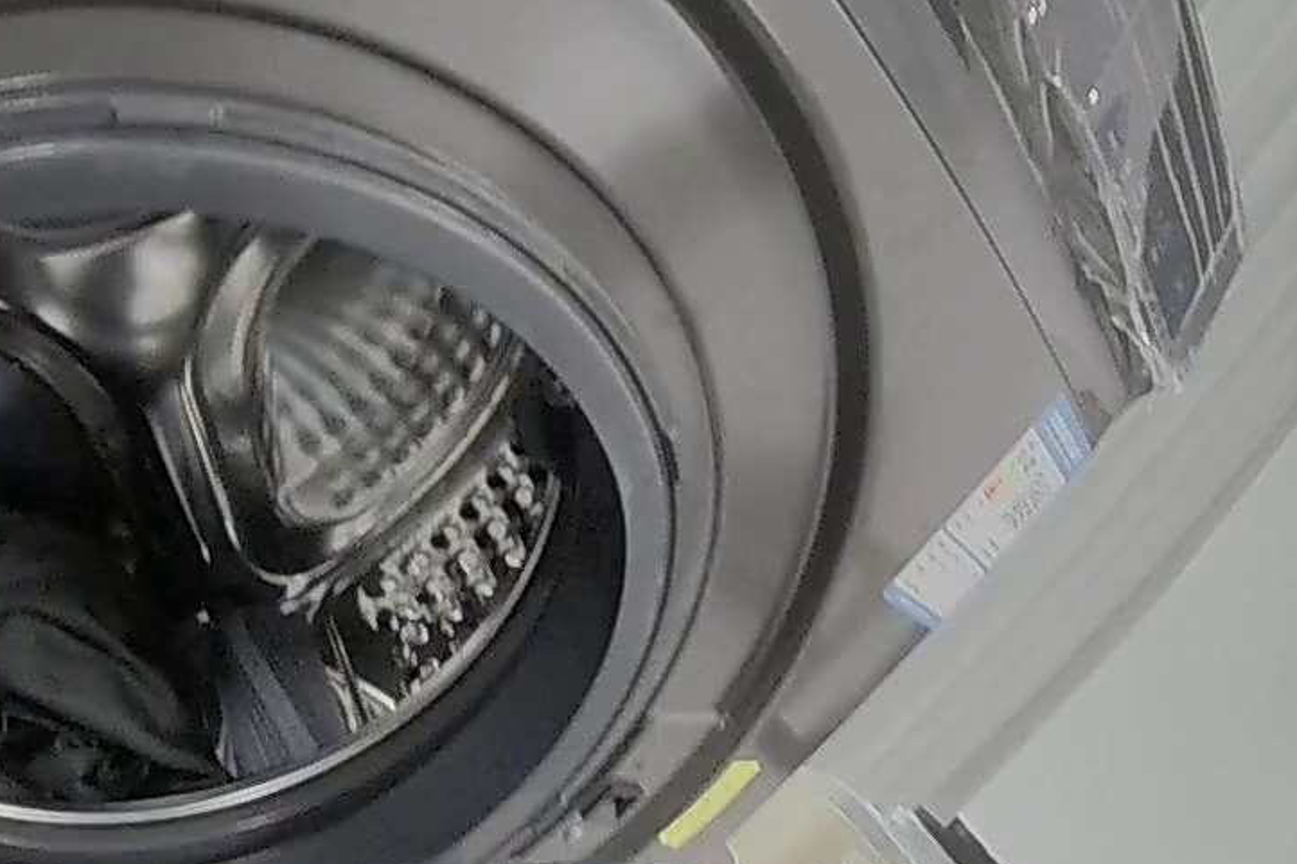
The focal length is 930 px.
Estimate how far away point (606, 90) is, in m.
0.20
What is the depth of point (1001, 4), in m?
0.22
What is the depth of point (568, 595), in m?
0.33
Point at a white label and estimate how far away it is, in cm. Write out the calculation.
Pixel: (1028, 482)
Opposite edges: (906, 616), (1081, 423)
Apparent span = √((1081 - 906)² + (616 - 423)²) = 261 px
Physical span ≈ 11.3 cm
Distance from the camera = focal length · physical span / apparent span = 930 · 11.3 / 261 = 40.3 cm
